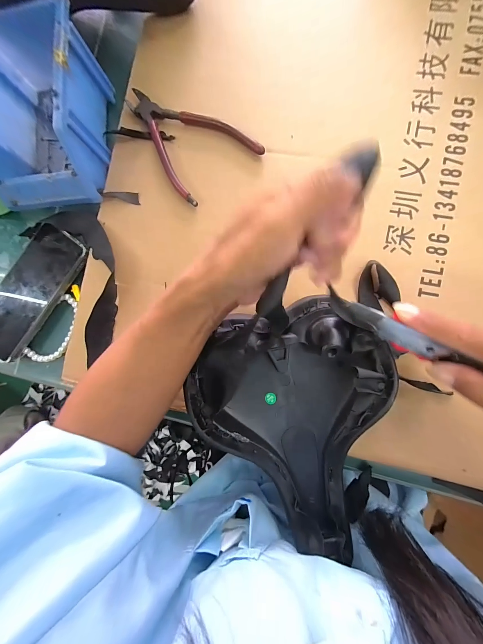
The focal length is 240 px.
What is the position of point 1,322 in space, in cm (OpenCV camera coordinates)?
(-28.4, 0.0, 28.9)

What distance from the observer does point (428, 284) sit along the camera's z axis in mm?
245

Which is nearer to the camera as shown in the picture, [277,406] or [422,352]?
[422,352]

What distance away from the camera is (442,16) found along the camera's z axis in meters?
0.259

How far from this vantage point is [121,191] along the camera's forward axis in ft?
0.926

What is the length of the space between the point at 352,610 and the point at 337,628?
2.0cm

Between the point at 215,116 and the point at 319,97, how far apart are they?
116 millimetres

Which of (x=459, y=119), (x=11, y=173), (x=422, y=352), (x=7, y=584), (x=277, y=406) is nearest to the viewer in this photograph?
(x=7, y=584)

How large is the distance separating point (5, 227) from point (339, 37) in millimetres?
460

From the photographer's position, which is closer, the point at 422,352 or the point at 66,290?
the point at 422,352

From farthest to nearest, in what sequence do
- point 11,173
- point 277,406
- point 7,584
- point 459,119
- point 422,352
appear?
1. point 11,173
2. point 459,119
3. point 277,406
4. point 422,352
5. point 7,584

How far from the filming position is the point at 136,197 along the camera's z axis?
28.1cm

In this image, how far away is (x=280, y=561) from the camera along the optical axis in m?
0.165

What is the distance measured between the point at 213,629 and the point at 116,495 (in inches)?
3.61

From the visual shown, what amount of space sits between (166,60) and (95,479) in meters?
0.442

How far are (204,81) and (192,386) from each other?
0.354 meters

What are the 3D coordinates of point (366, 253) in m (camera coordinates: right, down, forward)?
(0.130, -0.071, 0.253)

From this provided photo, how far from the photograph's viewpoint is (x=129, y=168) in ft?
0.929

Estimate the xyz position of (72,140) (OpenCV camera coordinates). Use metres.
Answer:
(-0.168, -0.181, 0.242)

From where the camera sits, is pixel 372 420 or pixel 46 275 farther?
pixel 46 275

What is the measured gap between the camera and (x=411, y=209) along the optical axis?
250 millimetres

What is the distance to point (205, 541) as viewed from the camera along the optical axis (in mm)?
197

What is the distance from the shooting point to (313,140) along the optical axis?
263 mm
